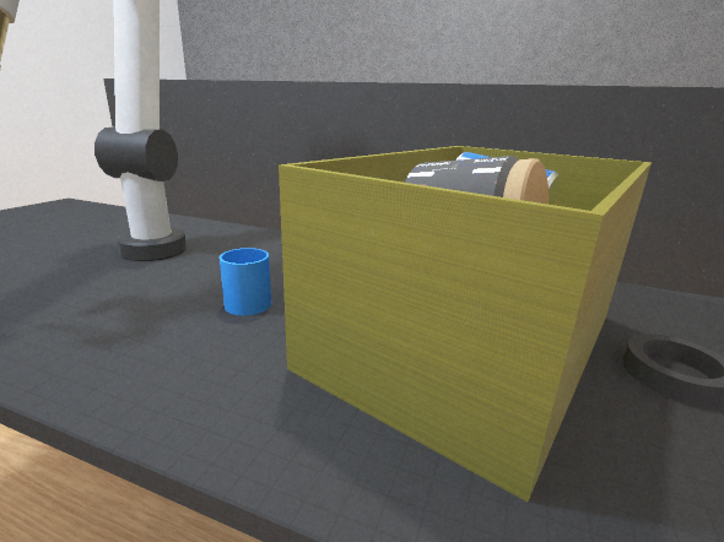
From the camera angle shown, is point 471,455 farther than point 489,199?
Yes

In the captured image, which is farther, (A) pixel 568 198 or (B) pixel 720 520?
(A) pixel 568 198

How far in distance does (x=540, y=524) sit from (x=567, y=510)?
27 millimetres

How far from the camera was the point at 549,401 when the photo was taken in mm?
269

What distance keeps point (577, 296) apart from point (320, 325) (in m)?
0.23

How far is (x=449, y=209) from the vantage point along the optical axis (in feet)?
0.90

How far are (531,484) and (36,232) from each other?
1030mm

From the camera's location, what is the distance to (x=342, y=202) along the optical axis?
0.33m

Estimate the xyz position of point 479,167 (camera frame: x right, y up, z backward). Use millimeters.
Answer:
(91, 80, -312)

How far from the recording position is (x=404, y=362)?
338mm

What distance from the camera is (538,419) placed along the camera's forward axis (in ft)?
0.91

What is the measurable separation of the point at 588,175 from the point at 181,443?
1.872 ft

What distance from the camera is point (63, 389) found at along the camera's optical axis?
15.86 inches

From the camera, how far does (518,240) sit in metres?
0.25

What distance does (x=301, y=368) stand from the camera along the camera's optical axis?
0.43 metres

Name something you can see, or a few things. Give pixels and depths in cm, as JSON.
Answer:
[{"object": "mug", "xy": [246, 281], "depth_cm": 53.8}]

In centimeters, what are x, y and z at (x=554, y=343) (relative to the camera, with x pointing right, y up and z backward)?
(12.2, -4.6, -25.6)

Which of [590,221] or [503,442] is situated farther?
[503,442]
